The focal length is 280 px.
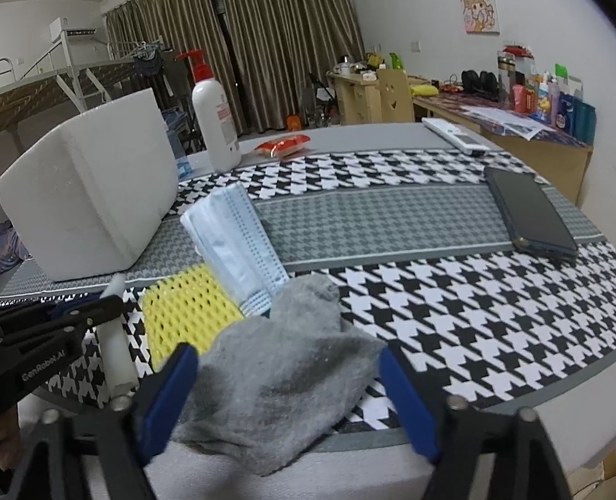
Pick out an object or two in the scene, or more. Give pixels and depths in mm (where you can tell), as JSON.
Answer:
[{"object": "net", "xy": [184, 308]}, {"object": "dark phone", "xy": [531, 211]}, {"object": "grey sock", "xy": [283, 371], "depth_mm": 103}, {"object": "white remote", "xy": [455, 135], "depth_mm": 377}, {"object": "mask", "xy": [233, 240], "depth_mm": 166}]

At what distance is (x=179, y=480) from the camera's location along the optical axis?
90mm

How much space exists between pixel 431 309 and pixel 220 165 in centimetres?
34.8

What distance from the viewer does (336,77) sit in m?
2.27

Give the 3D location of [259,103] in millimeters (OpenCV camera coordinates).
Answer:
(-615, -1994, 3343)

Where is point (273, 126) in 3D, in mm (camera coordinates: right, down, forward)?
(-454, -1723, 3556)

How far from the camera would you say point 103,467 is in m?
0.04

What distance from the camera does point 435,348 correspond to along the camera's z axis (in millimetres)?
137

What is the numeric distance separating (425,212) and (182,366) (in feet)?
0.77

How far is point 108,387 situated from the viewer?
128 millimetres

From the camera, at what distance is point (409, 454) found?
94 millimetres

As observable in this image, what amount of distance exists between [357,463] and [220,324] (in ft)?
0.35

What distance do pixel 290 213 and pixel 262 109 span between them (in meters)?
3.69

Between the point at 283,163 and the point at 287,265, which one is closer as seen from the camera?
the point at 287,265

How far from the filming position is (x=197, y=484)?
89 millimetres

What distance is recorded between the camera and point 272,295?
0.16 m

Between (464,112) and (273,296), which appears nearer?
(273,296)

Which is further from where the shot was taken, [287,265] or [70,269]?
[70,269]
